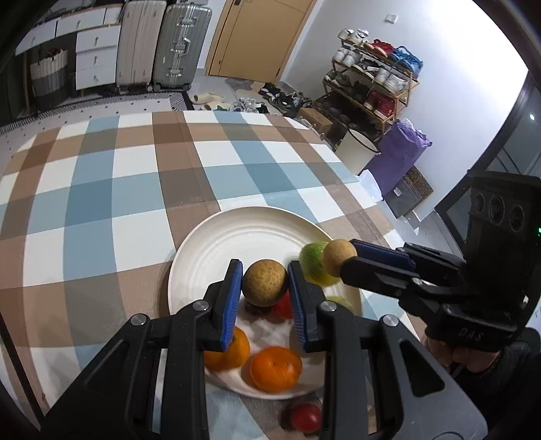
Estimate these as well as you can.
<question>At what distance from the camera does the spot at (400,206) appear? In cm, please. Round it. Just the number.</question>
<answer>168</answer>
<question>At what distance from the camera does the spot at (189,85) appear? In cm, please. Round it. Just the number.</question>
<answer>164</answer>
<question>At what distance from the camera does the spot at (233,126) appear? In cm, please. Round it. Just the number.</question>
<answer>49</answer>
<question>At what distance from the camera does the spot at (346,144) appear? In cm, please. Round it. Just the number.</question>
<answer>153</answer>
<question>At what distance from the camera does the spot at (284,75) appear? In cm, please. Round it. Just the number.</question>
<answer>298</answer>
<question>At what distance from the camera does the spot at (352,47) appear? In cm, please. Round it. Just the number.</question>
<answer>151</answer>
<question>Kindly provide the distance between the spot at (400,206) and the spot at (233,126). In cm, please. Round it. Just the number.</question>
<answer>181</answer>
